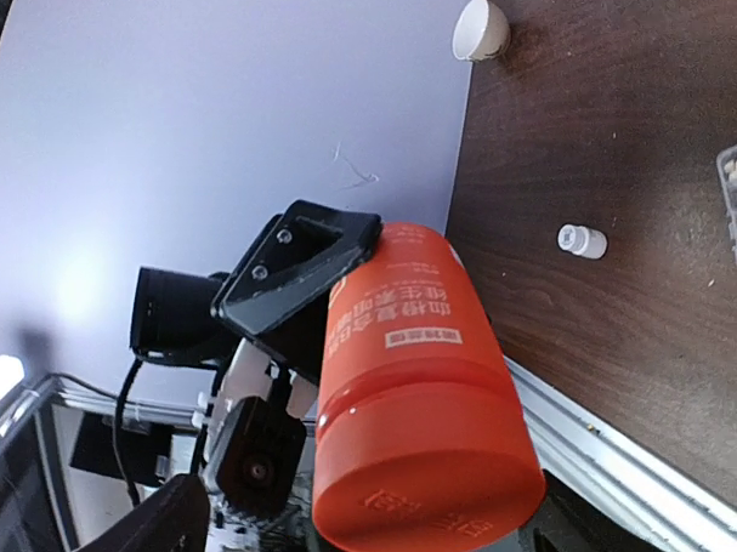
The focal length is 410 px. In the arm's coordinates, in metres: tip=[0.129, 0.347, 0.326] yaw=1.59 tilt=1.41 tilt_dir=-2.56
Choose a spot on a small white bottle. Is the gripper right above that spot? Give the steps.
Small white bottle: pixel (587, 243)
Going straight down, the gripper lands: right of the image
Offset right in the image: about -0.108 m
Offset up in the image: about 0.222 m
Image right, in the arm's axes = (cos(yaw), sin(yaw)) = (cos(1.59), sin(1.59)) = (-0.019, 1.000)
Image up, in the arm's axes = (-sin(yaw), cos(yaw)) = (-1.000, -0.019)
Move = offset right * image right + offset up * image up = -0.108 * (-0.019, 1.000) + 0.222 * (-1.000, -0.019) = (-0.220, -0.112) m
Goal = tip + move = (0.129, 0.347) + (-0.220, -0.112) = (-0.091, 0.235) m
Distance to move = sqrt((-0.220)^2 + (-0.112)^2) = 0.247 m
Lined up (within 0.02 m)? 0.247 >= 0.02, so no
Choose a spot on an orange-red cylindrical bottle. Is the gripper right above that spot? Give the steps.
Orange-red cylindrical bottle: pixel (427, 473)
Going straight down, the gripper lands: right of the image
Offset right in the image: about 0.031 m, after correcting for the viewing angle (in raw pixels, the point is left of the landing spot)
Offset up in the image: about 0.003 m
Image right, in the arm's axes = (cos(yaw), sin(yaw)) = (cos(1.59), sin(1.59)) = (-0.019, 1.000)
Image up, in the arm's axes = (-sin(yaw), cos(yaw)) = (-1.000, -0.019)
Move = offset right * image right + offset up * image up = 0.031 * (-0.019, 1.000) + 0.003 * (-1.000, -0.019) = (-0.004, 0.031) m
Goal = tip + move = (0.129, 0.347) + (-0.004, 0.031) = (0.125, 0.378) m
Distance to move = sqrt((-0.004)^2 + 0.031^2) = 0.031 m
Lined up (within 0.02 m)? 0.031 >= 0.02, so no
